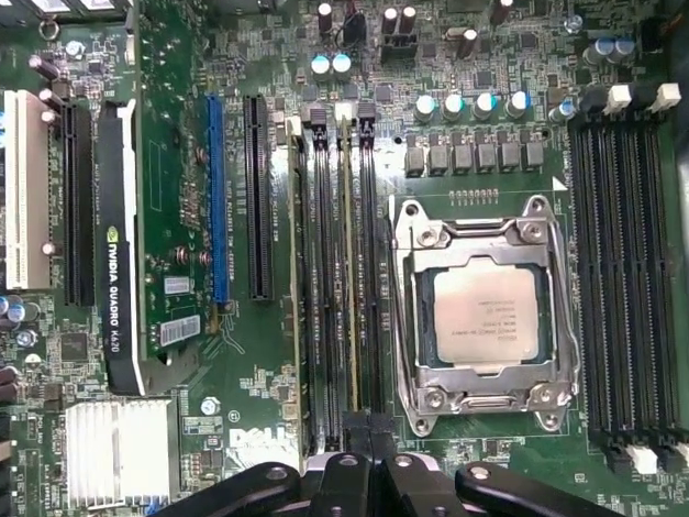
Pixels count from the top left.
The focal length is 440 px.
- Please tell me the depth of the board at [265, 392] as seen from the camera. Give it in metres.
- Estimated at 0.19 metres.
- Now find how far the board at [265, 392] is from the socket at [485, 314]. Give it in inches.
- It comes to 4 inches.
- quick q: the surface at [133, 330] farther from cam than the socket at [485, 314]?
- No.
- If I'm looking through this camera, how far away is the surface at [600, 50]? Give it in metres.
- That's 0.19 metres.
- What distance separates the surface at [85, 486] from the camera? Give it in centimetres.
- About 18 centimetres.
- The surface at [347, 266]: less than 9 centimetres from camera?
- No.
